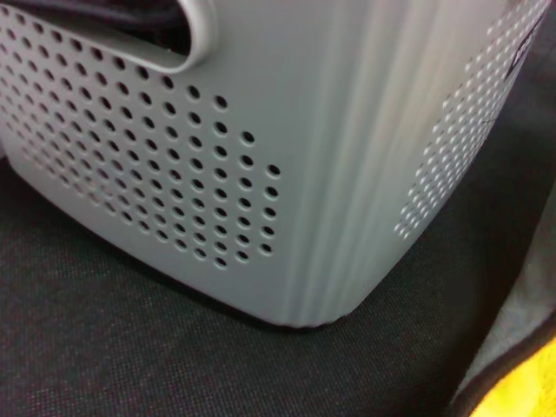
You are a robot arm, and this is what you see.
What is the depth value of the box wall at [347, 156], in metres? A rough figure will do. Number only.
0.17

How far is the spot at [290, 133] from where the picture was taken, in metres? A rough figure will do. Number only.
0.17

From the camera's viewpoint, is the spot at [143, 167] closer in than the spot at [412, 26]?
nope

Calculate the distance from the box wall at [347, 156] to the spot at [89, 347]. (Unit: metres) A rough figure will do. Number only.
0.15

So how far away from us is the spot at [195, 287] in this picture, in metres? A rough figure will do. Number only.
0.26

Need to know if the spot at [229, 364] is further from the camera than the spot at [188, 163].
yep

